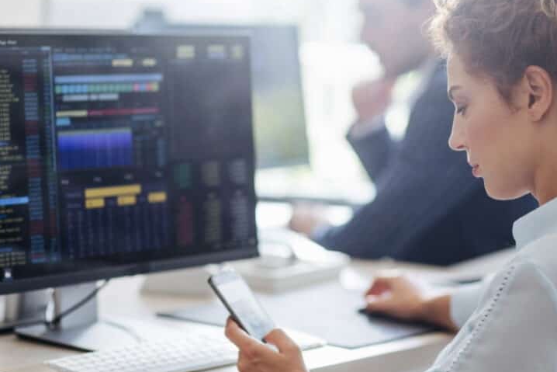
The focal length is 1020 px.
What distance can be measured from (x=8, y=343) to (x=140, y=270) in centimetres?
22

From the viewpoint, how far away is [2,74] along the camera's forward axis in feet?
4.83

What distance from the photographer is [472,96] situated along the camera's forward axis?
3.87 ft

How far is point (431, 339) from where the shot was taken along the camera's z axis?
5.38ft

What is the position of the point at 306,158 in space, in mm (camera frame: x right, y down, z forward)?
(67, -66, 2476)

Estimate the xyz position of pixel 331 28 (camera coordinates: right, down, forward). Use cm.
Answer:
(21, -62, 402)

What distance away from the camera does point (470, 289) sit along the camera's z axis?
1.68 meters

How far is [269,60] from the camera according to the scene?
2451mm

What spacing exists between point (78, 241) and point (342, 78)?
251 cm

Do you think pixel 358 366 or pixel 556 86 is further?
pixel 358 366

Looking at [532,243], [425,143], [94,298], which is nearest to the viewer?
[532,243]

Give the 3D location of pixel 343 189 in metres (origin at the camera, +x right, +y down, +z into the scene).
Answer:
(0.25, 0.02, 3.98)

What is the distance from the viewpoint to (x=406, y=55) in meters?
2.70

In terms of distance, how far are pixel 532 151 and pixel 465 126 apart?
0.09 m

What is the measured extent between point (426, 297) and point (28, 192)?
2.23 feet

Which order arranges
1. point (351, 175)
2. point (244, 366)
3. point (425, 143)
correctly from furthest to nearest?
point (351, 175) > point (425, 143) > point (244, 366)

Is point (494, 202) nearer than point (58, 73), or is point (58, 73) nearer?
point (58, 73)

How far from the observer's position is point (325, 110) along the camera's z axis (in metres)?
3.98

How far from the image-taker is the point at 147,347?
58.5 inches

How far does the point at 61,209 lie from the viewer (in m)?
1.55

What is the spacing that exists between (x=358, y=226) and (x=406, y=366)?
0.84 metres

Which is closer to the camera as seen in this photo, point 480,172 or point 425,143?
point 480,172

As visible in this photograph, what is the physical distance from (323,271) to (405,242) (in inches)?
15.3
